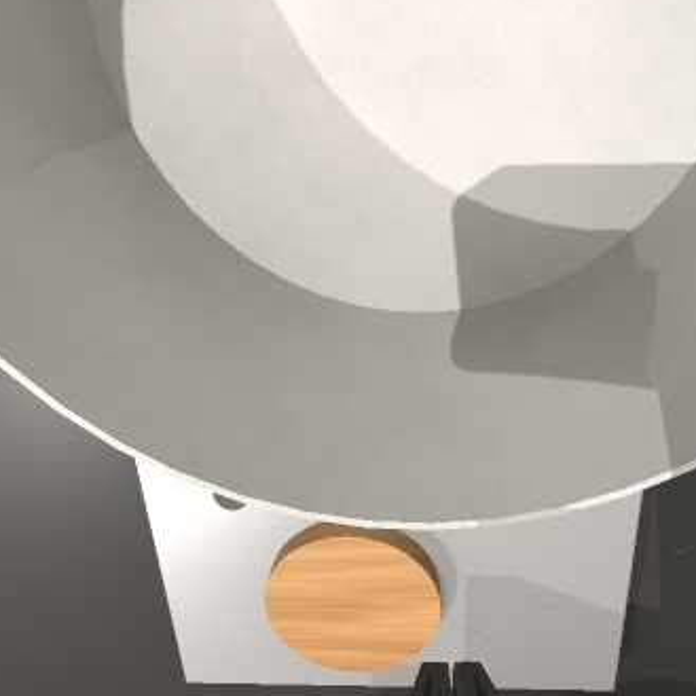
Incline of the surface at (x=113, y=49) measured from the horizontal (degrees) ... 1°
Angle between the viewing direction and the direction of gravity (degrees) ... 23°
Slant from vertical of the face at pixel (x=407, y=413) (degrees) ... 8°
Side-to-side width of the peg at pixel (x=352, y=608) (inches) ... 1.5 inches
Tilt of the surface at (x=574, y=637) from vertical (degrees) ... 90°
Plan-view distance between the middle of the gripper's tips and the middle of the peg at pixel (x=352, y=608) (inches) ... 1.0 inches
